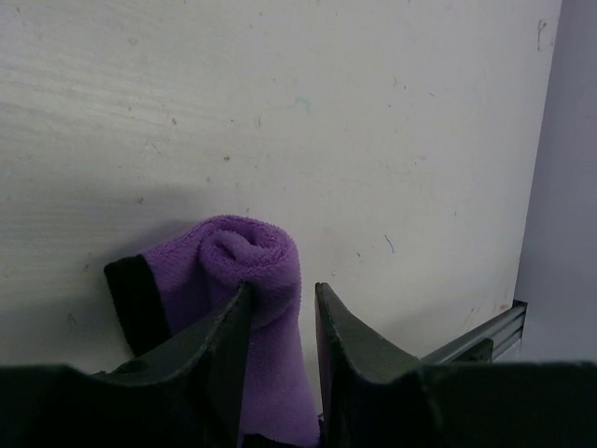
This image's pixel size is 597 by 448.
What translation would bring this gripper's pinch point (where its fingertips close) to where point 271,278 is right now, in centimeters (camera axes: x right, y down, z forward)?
(-0.5, -0.4, -0.3)

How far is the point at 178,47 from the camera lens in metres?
0.166

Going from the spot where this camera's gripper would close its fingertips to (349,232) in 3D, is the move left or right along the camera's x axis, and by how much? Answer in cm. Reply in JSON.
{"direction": "right", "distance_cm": 4.2}

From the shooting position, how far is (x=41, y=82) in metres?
0.133

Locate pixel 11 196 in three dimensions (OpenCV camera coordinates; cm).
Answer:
(-10.7, -1.1, 13.2)

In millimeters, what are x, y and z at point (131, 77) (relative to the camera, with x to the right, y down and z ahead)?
(-74, -64, 154)

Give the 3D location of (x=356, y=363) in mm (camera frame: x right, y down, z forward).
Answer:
(10, 26, 70)

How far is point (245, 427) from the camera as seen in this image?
0.582 feet

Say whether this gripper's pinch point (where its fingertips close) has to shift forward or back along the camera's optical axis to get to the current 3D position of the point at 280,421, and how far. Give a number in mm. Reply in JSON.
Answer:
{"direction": "forward", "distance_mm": 33}

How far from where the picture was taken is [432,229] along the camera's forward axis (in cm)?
37.5

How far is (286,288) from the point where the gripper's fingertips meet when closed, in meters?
0.002

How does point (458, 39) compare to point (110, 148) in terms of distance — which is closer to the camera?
point (110, 148)

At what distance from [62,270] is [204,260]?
0.188ft

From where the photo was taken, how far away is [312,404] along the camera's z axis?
200 mm

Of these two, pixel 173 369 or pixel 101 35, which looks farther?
pixel 101 35

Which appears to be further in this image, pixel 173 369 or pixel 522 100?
pixel 522 100

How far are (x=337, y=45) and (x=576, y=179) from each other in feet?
1.930

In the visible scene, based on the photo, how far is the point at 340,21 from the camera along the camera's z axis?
0.238 metres

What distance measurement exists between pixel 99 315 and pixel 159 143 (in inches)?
3.19

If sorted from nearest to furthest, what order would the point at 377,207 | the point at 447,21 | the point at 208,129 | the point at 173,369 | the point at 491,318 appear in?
1. the point at 173,369
2. the point at 208,129
3. the point at 377,207
4. the point at 447,21
5. the point at 491,318

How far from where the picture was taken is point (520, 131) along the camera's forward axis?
529 mm

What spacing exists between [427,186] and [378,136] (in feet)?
0.323

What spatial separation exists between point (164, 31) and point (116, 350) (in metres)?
0.146

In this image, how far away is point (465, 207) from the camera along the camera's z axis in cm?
42.7

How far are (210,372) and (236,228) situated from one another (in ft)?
0.296

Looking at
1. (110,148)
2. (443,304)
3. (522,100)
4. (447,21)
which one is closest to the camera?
(110,148)

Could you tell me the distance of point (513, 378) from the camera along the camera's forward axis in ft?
0.108
